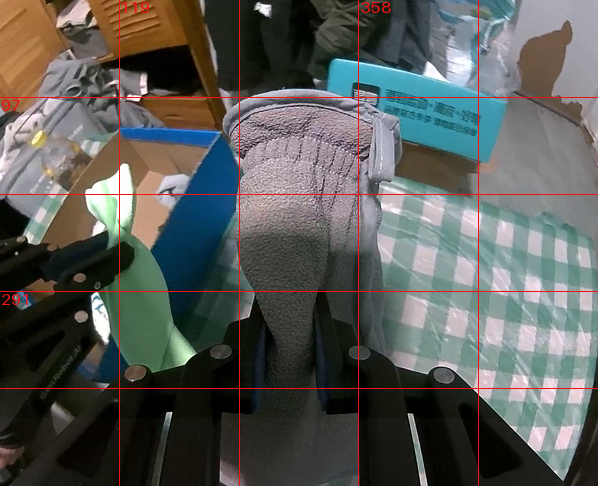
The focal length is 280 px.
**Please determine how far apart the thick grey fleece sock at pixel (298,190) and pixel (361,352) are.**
6 cm

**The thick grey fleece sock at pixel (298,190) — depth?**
11 cm

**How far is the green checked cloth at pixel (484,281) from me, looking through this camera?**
31 cm

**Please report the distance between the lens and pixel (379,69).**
41 cm

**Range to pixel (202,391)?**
6 cm

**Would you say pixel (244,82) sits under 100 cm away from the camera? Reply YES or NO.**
YES

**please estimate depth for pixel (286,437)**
10 cm

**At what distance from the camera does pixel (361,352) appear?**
8 cm

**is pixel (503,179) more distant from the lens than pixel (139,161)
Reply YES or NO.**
YES

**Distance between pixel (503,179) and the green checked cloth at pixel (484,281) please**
76 cm

